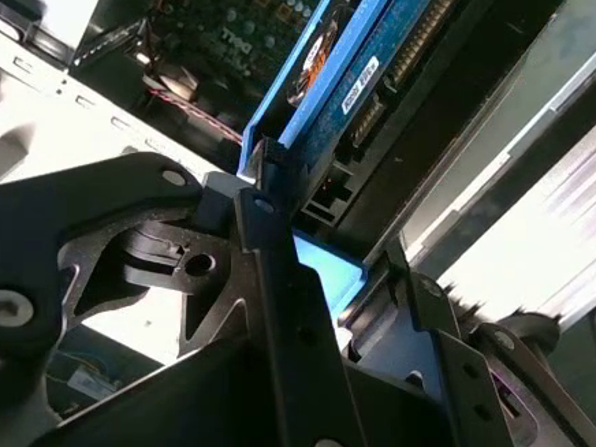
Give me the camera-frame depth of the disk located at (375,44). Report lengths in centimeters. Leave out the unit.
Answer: 13.3
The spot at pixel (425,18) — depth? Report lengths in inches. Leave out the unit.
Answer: 4.6
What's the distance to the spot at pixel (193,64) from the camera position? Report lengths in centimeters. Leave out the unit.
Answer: 37.2
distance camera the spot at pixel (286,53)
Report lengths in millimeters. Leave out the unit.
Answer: 436
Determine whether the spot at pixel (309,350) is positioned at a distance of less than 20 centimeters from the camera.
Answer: Yep.
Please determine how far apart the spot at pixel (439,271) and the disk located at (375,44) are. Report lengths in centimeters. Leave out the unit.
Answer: 23.6
